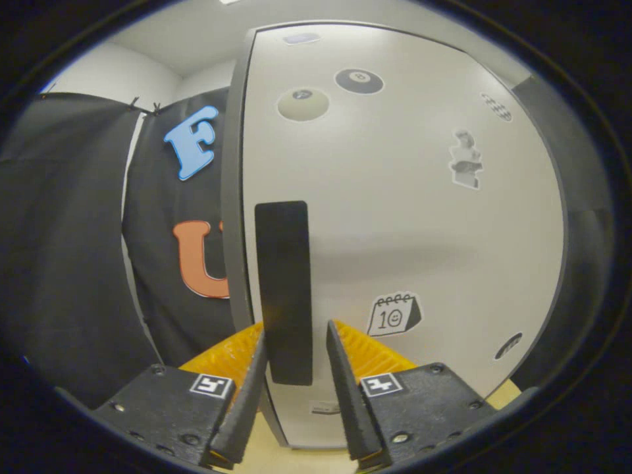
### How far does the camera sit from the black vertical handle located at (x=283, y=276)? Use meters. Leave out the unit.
0.118

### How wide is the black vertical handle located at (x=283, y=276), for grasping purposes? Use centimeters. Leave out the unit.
2.9

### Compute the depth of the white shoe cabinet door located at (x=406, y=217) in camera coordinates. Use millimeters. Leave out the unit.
134

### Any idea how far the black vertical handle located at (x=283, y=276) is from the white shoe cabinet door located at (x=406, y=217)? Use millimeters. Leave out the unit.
95

